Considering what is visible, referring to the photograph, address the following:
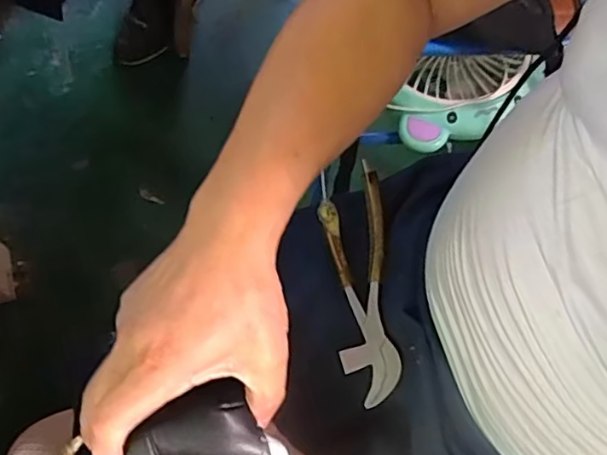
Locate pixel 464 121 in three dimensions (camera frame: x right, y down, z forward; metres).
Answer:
(0.213, -0.140, 0.787)

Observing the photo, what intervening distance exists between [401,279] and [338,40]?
196 millimetres

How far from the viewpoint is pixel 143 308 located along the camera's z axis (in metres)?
0.314

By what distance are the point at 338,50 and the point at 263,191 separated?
0.316ft

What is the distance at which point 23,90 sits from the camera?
3.967 ft

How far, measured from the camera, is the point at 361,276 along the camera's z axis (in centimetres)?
47.8

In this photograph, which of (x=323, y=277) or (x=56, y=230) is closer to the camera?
(x=323, y=277)

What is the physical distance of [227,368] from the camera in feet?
1.044

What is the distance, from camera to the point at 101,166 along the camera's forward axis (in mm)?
1163

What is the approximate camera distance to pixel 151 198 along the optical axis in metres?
1.131

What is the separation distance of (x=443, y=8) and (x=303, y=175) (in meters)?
0.138

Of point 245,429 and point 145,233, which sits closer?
point 245,429

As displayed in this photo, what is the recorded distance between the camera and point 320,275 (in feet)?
1.689

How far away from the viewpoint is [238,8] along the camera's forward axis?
123.9 centimetres

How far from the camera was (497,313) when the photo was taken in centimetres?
34.2

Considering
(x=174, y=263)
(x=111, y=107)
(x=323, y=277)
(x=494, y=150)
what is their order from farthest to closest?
(x=111, y=107) → (x=323, y=277) → (x=494, y=150) → (x=174, y=263)

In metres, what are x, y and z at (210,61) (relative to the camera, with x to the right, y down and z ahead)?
(-0.196, -0.348, 1.249)

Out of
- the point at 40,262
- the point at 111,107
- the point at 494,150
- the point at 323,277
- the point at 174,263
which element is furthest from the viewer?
the point at 111,107

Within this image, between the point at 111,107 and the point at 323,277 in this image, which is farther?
the point at 111,107

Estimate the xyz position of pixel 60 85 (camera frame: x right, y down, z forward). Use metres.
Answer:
(-0.502, -0.293, 1.227)

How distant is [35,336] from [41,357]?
3.7 cm

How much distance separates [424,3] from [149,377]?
0.871 feet

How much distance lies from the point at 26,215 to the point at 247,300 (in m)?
0.917
